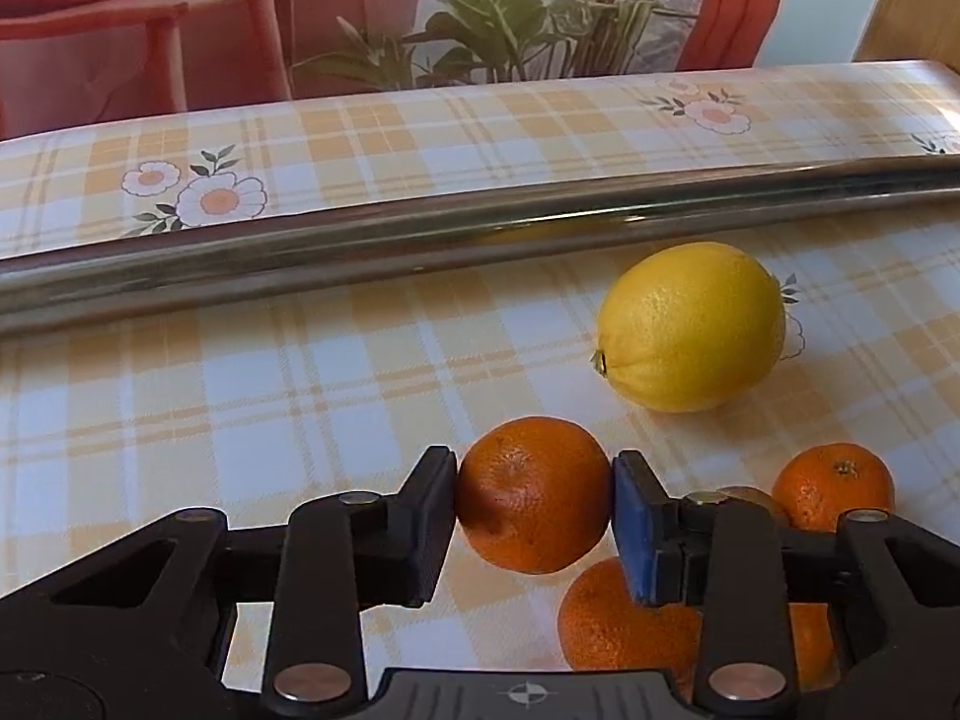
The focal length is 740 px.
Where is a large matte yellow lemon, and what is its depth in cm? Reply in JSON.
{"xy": [693, 324], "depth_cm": 21.5}
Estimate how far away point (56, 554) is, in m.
0.168
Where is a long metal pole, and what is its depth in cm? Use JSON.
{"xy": [117, 279], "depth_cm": 22.0}
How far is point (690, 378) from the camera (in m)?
0.218
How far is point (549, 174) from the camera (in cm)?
33.3
